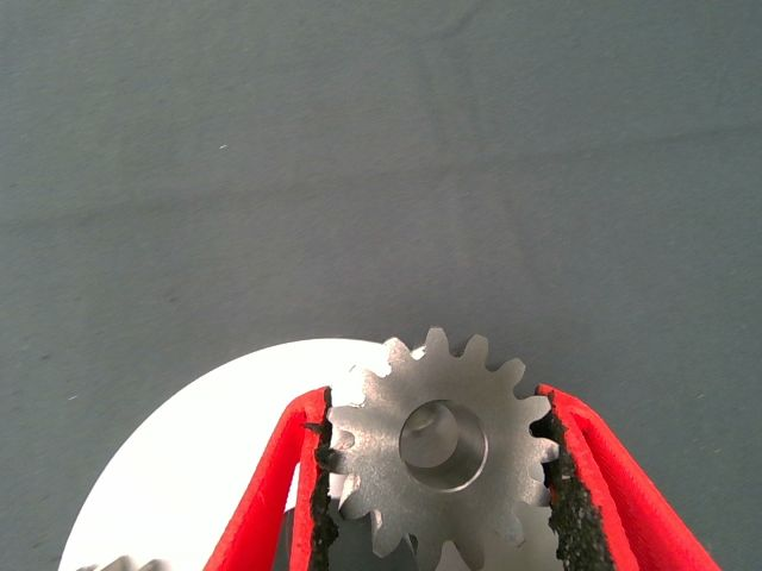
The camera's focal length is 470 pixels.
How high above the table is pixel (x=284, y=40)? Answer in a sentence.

Pixel (x=284, y=40) is 0.0 inches above the table.

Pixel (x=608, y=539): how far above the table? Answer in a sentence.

Measured up from the table, pixel (x=608, y=539) is at 3.0 inches.

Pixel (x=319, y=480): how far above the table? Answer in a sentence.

Relative to the table, the height of pixel (x=319, y=480) is 2.6 inches.

